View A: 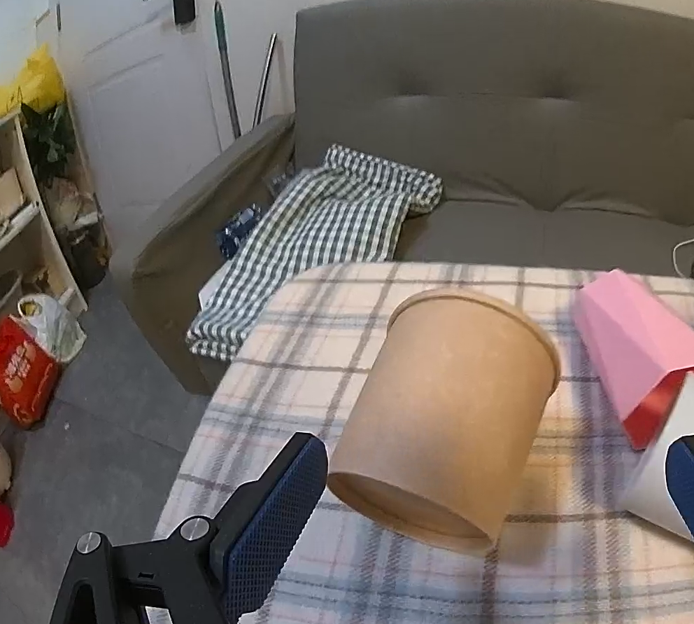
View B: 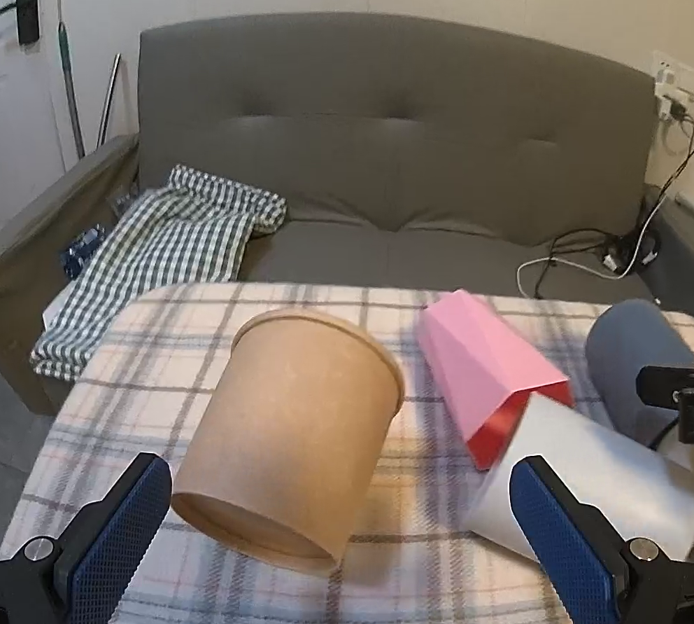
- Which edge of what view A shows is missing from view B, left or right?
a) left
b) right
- a) left
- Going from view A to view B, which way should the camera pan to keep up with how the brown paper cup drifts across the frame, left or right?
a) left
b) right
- a) left
